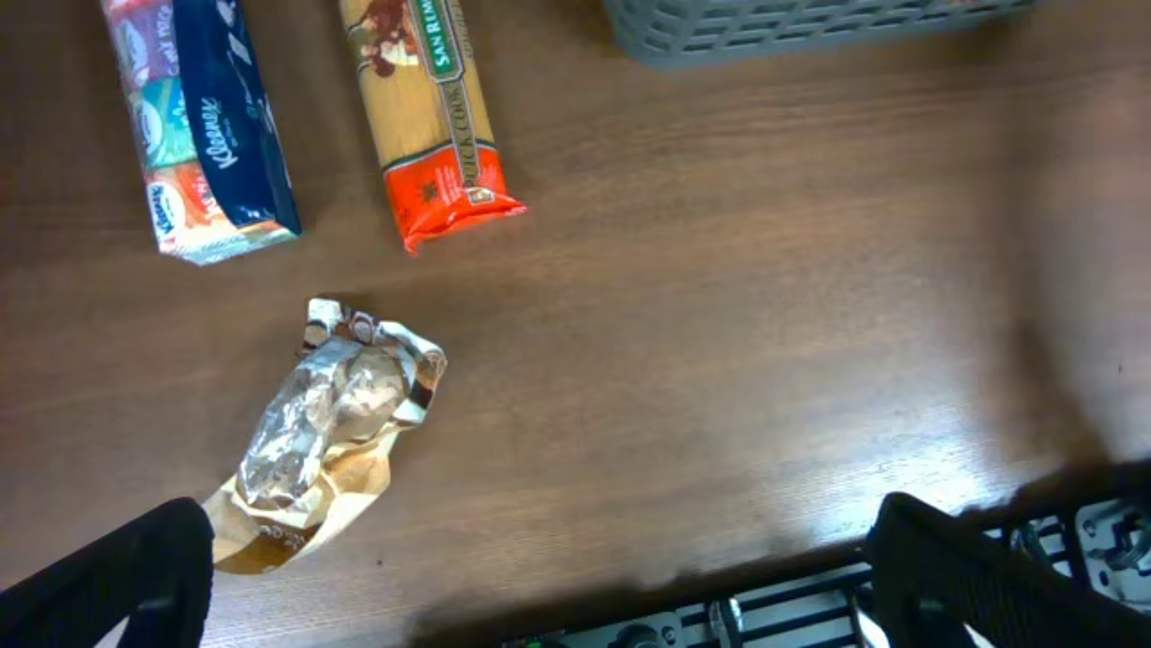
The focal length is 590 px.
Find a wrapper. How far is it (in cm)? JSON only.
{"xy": [356, 389], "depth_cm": 36.2}
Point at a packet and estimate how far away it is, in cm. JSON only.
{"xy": [222, 206], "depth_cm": 35.7}
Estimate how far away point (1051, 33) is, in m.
0.484
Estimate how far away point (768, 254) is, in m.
0.449
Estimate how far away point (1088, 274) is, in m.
0.471
